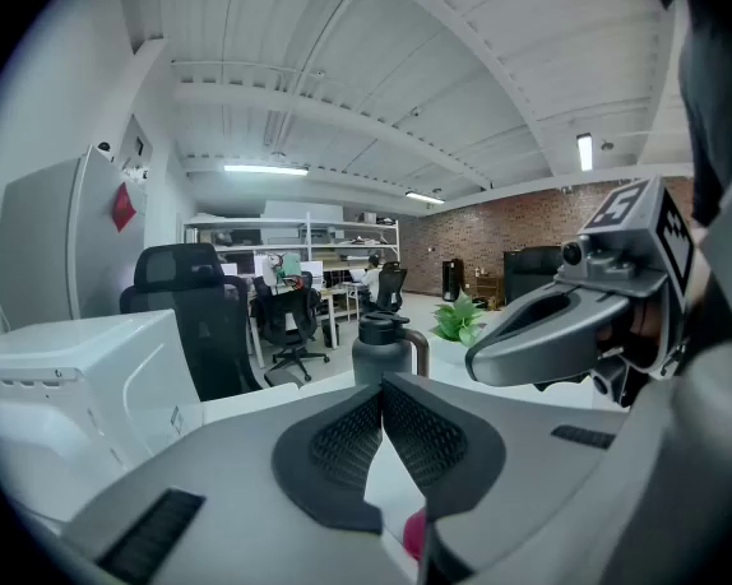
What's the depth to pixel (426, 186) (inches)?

Somewhere near 160.9in.

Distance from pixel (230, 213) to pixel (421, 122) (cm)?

Around 388.4cm, point to point.

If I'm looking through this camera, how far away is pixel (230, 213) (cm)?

It's about 339.7cm away.

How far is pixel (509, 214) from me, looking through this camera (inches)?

141.1in from the camera.

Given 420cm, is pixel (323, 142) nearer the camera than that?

Yes

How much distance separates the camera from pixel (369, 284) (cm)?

Maybe 312.8cm.

